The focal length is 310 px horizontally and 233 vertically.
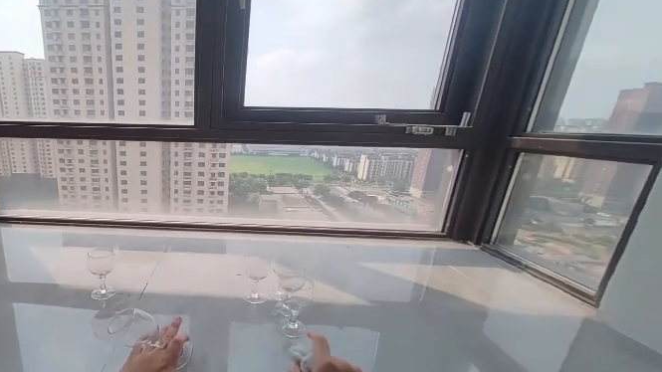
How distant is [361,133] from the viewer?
1164 millimetres

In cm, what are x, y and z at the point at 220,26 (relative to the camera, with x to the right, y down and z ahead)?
(-29.4, -60.6, 80.8)

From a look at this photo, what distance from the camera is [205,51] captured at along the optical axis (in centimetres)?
80.3

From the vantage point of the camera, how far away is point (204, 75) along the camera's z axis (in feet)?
2.71

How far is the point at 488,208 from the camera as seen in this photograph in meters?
1.25

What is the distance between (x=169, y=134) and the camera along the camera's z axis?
100.5cm

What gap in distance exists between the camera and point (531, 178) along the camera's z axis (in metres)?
1.23

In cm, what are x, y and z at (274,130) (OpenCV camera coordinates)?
(-17.9, -24.8, 103.7)

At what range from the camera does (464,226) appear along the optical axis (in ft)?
4.22

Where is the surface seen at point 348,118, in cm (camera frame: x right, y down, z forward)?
(5.1, -29.0, 107.3)

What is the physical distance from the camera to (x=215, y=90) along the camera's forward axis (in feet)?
2.83

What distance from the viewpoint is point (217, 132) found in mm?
912
